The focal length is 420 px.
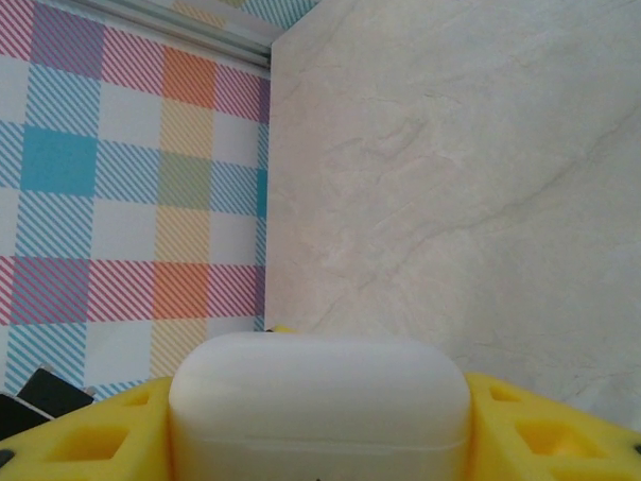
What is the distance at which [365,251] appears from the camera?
1.611 feet

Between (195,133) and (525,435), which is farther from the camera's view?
(195,133)

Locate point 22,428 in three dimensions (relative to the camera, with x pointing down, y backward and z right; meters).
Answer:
(0.056, -0.121, -0.089)

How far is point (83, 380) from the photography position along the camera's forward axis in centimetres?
55.3

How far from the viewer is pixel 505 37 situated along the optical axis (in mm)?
367

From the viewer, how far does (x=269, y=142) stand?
0.69 meters

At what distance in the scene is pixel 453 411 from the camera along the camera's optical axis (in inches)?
2.83

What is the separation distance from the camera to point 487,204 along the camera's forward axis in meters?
0.37

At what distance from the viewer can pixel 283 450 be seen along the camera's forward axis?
0.07m

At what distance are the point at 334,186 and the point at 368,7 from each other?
0.22 m

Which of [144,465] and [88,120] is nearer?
[144,465]

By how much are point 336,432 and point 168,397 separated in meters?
0.03

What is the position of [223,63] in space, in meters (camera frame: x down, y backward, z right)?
(-0.311, -0.728, -0.170)

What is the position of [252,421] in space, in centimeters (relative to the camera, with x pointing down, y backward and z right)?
(2.9, -6.7, -1.1)

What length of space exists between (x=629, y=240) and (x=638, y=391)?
0.10m

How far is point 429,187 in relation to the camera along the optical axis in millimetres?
423

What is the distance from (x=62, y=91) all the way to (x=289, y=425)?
65.9cm

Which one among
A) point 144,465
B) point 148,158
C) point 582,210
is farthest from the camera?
point 148,158

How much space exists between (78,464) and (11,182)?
60.1 cm

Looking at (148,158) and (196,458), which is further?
(148,158)

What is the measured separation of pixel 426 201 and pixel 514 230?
9.9 cm

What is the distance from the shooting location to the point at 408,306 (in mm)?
434

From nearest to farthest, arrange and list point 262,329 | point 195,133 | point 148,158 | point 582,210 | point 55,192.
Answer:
point 582,210, point 55,192, point 148,158, point 195,133, point 262,329
